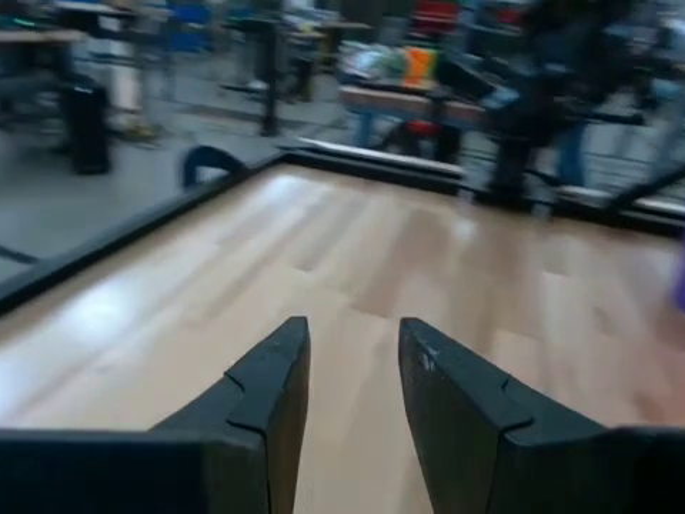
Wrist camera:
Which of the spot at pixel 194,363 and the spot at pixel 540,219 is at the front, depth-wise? the spot at pixel 194,363
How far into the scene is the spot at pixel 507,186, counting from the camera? approx. 70.4 cm
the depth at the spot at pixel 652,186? approx. 65.3 cm
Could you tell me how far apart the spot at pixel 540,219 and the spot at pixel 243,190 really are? approx. 42.7 cm
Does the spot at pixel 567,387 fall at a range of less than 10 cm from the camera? no
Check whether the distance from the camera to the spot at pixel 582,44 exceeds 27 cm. yes
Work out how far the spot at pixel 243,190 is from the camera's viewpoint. approx. 65.7 cm
